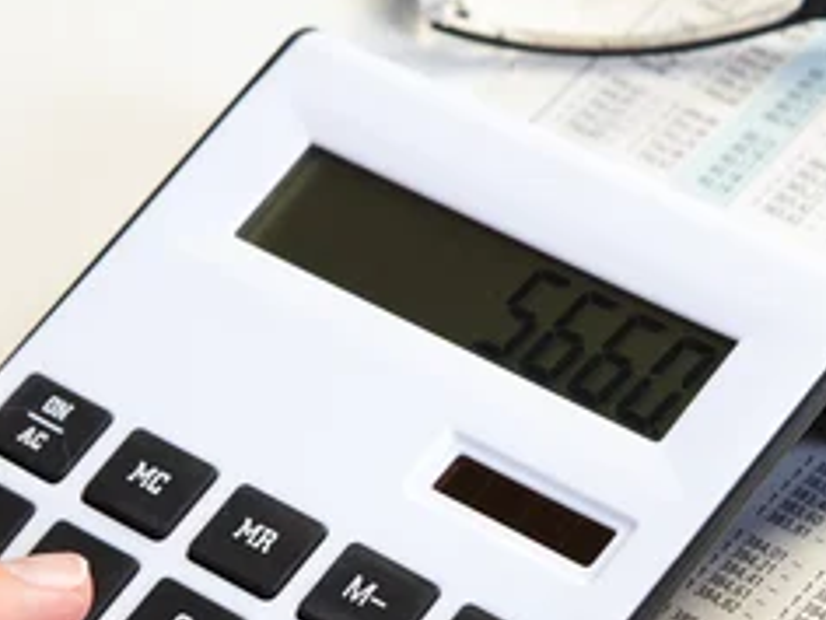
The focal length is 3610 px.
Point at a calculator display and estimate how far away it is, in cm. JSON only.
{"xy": [488, 292], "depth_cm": 59.0}
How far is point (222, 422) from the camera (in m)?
0.584
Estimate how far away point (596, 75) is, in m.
0.671
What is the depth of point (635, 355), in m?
0.577
